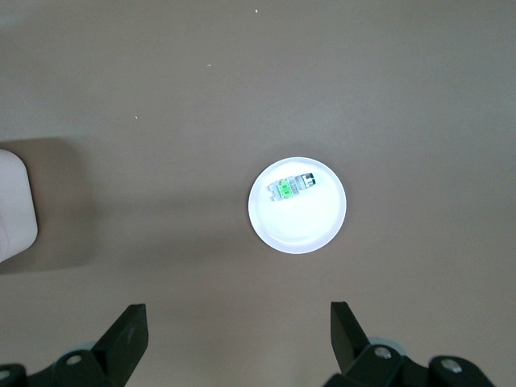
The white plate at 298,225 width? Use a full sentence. The breadth of the white plate at 298,225 is about 185 mm.
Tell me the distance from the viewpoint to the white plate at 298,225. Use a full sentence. The depth of the white plate at 298,225 is 610 mm.
